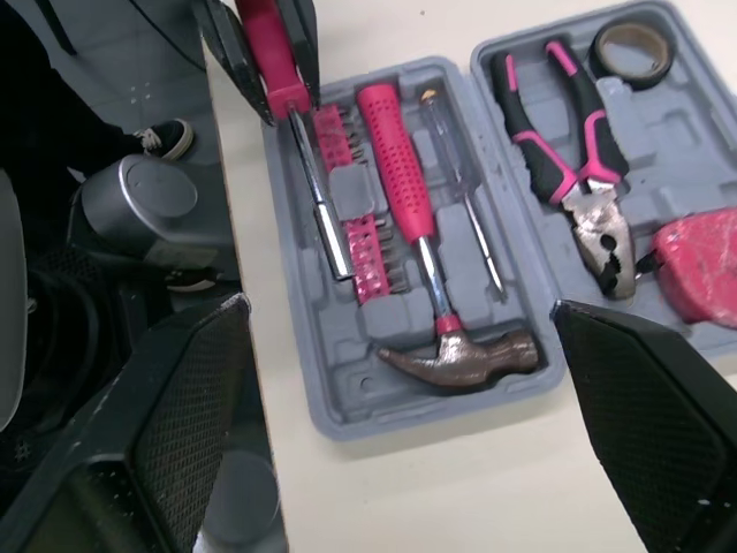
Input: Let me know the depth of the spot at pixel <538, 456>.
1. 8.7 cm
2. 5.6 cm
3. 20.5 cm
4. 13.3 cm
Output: 3.
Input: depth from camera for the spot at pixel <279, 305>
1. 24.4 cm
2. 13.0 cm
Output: 1.
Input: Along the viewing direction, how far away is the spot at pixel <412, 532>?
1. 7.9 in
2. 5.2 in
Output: 1.
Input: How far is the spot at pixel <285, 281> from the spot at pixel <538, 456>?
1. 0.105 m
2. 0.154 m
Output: 2.
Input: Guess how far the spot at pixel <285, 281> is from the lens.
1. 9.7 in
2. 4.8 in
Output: 1.
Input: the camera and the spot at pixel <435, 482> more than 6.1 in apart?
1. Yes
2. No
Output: 1.
